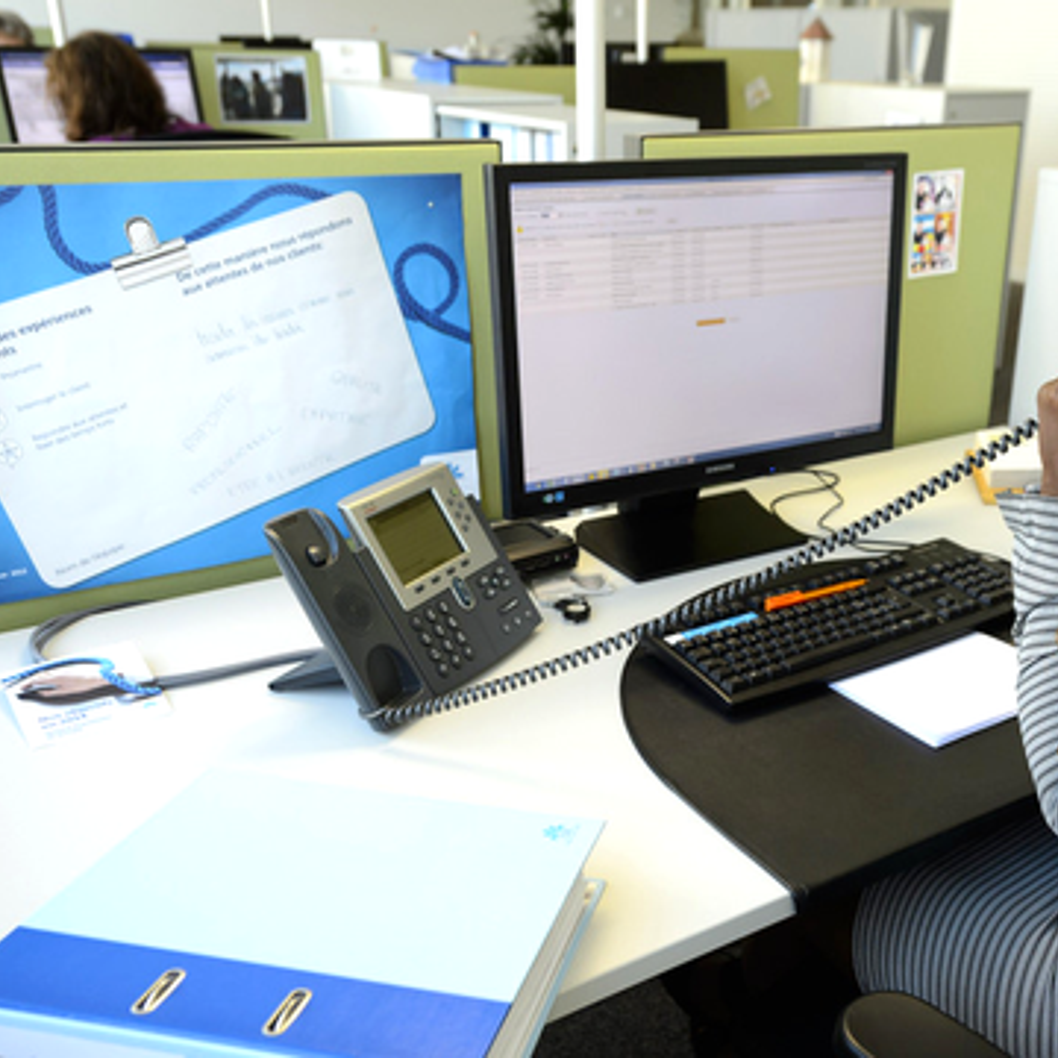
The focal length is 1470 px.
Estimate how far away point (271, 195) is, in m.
1.429
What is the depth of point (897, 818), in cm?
115.1
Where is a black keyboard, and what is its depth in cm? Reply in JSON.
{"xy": [839, 621], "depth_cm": 139.2}
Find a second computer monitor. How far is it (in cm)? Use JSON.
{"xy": [692, 339], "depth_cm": 155.1}
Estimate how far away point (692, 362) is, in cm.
156.0
